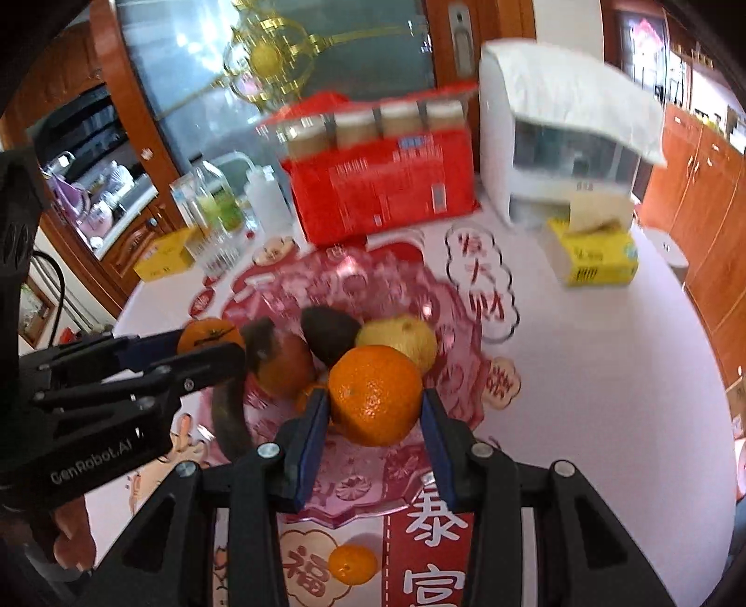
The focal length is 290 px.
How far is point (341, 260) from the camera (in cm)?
31.8
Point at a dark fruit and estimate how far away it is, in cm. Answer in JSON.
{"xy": [326, 334], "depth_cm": 27.5}
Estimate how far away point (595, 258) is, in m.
0.280
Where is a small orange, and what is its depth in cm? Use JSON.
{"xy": [352, 564], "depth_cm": 16.3}
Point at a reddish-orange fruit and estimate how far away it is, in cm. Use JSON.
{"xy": [284, 368], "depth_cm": 25.1}
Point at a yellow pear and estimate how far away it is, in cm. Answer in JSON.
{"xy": [397, 336], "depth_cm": 22.4}
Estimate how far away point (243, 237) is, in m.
0.519
